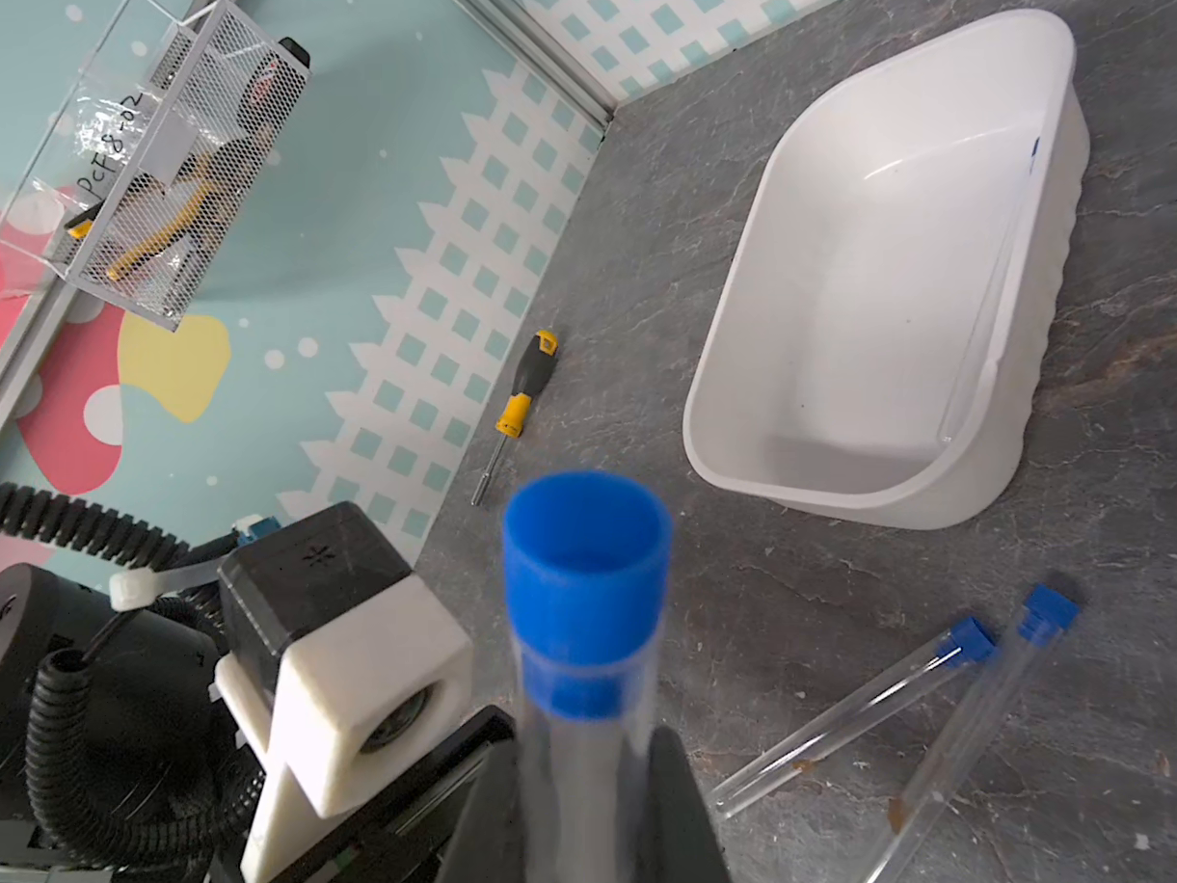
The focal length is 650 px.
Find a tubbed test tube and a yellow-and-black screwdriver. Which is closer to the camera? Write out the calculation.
Tubbed test tube: at (1049, 613), depth ≈ 25.1 cm
Yellow-and-black screwdriver: at (541, 352), depth ≈ 66.1 cm
Depths: 25.1 < 66.1
Closer: tubbed test tube
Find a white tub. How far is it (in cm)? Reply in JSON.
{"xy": [875, 343], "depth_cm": 37.5}
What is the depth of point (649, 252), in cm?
62.1
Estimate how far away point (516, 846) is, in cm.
7.5
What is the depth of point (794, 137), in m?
0.411
